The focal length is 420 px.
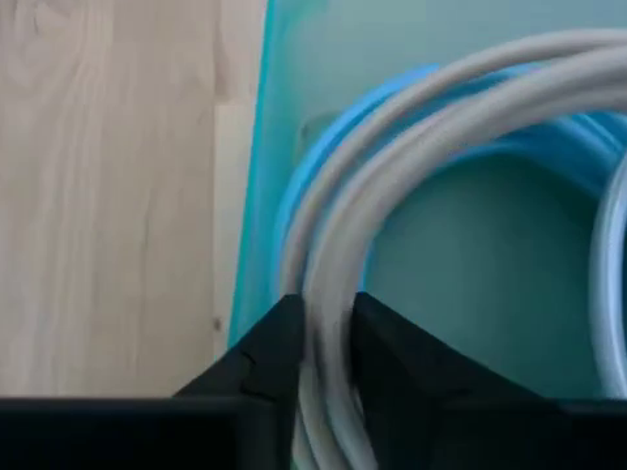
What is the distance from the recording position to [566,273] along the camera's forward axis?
14.3 centimetres

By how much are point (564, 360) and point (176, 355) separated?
12.3 cm

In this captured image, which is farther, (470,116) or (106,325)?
(106,325)

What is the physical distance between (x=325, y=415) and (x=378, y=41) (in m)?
0.138

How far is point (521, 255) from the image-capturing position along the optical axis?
0.145 meters

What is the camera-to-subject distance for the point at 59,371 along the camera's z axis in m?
0.135

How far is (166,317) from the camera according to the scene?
141mm

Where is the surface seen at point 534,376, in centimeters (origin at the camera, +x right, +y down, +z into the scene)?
(6.8, 4.4, 13.6)

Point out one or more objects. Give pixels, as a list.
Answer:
- light blue coil (353, 115)
- pale grey-white cable coil (451, 106)

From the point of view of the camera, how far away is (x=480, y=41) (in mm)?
167

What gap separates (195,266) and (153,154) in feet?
0.152

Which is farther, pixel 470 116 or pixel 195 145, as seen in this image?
pixel 195 145

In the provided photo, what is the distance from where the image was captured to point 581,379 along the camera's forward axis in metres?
0.137

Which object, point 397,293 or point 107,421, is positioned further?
point 397,293

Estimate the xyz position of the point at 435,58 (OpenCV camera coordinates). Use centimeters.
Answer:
(4.6, -6.7, 16.4)

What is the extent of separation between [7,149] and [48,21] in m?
0.058

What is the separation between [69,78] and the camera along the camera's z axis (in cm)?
16.1

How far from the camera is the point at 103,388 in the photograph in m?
0.134
